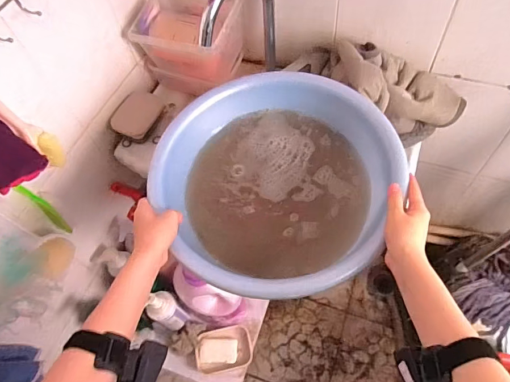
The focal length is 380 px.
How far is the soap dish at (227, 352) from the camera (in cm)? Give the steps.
Edge pixels: (194, 350), (252, 350)
Real size ≈ 13.8 cm
Size in the image = 252 - 194 = 58 px
Depth = focal length × real size / size in the image = 380 × 13.8 / 58 = 90.4 cm
